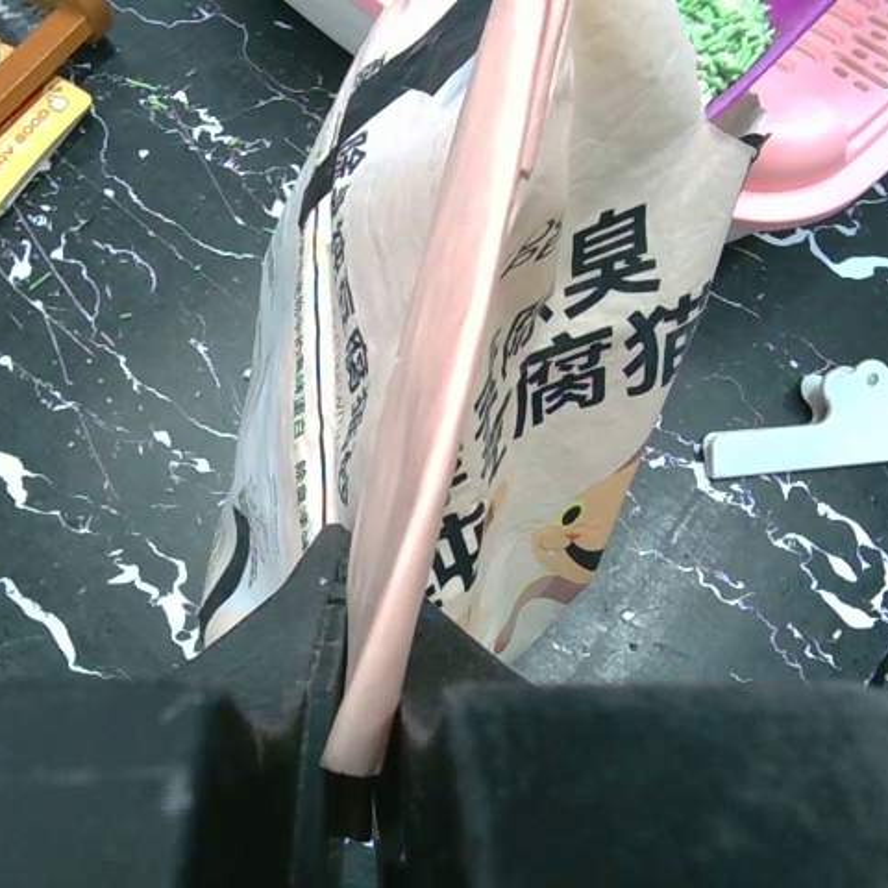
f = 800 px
**Question:** Figure out whether the white clip seen at (870,430) lies left or right of the hand.
**Answer:** Right.

**Question:** Given the gripper's current pointing direction, how far ahead of the fingertips is the white clip seen at (870,430)? Spell it out.
**Answer:** Fifteen centimetres.

